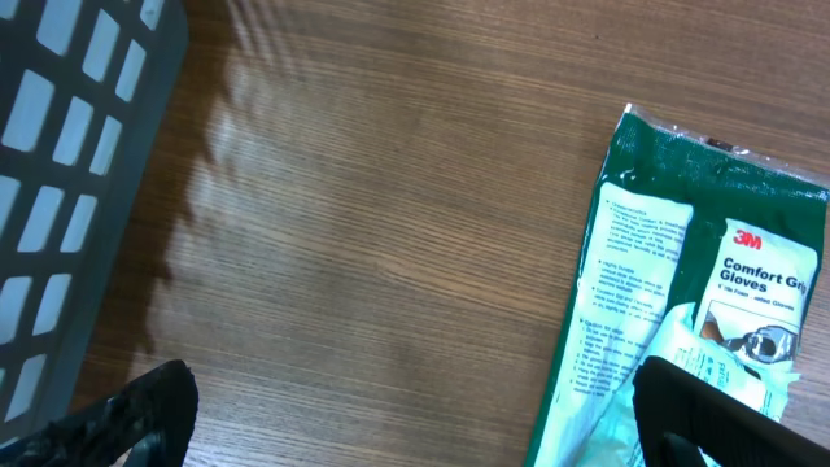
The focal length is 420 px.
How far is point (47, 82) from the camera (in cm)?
14.8
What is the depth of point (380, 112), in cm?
24.5
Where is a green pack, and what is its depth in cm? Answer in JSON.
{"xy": [704, 226], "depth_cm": 23.0}
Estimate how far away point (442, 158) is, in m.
0.243
